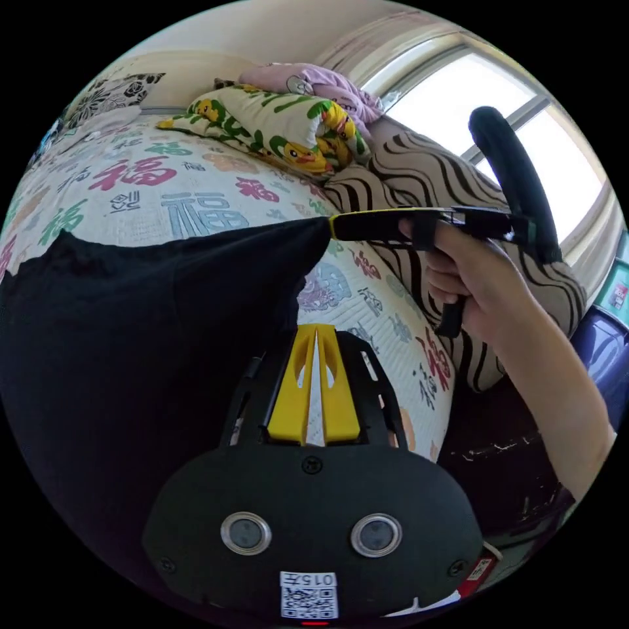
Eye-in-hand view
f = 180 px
[request] From where the camera sits, does the point at [437, 184] lie nearer than the point at [329, 297]? True or false?
[reply] False
[request] Which one is closer up, the point at [257, 183] or the point at [370, 172]?
[reply] point at [257, 183]
[request] In the actual world, the point at [257, 183] is how far from the point at [214, 198], in metres? Just the number.
[reply] 0.221
